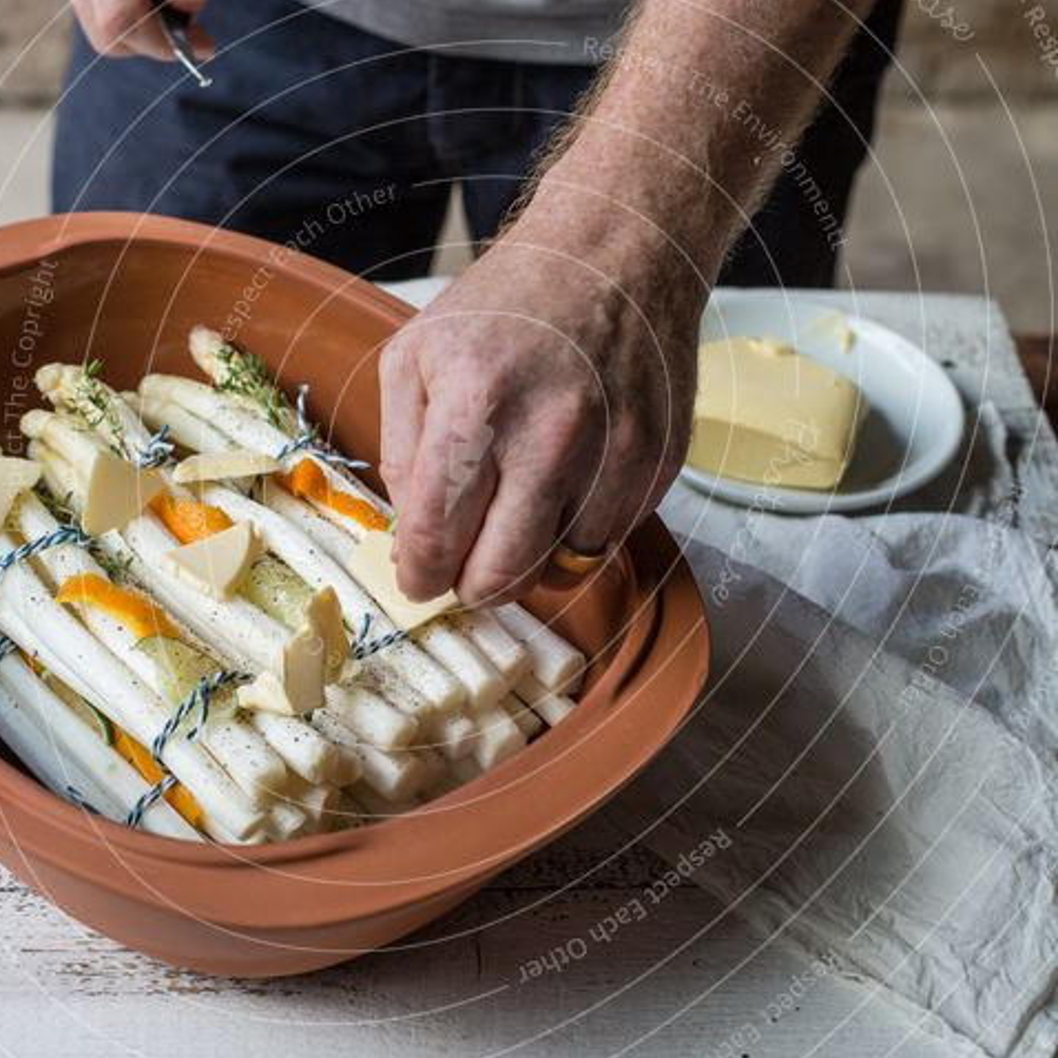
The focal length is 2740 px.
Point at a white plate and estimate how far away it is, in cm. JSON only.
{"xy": [882, 379], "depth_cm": 120.7}
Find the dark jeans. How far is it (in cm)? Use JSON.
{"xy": [392, 140], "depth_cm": 130.9}
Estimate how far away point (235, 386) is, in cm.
105.7
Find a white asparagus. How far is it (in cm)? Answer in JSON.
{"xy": [109, 629], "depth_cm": 96.7}
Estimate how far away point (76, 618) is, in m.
0.973
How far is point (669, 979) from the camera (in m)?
0.966
